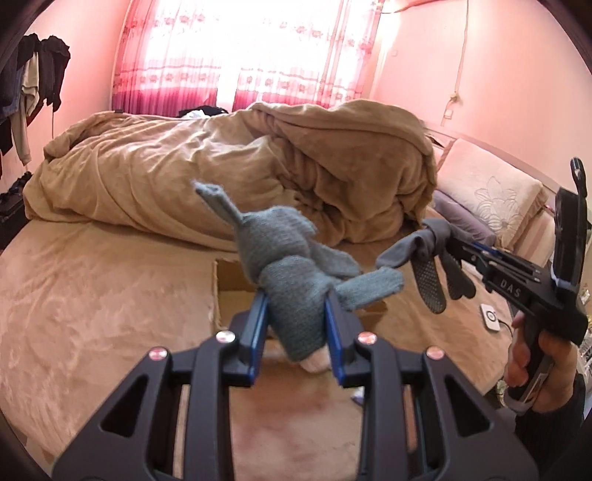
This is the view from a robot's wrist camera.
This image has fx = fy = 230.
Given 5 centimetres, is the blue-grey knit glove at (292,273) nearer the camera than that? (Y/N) N
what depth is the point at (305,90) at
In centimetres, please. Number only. 227.8
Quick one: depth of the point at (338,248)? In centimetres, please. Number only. 56.5
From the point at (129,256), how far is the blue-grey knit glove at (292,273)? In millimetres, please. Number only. 406
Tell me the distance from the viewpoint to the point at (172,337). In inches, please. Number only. 10.3
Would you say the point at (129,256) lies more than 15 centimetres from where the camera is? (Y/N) Y
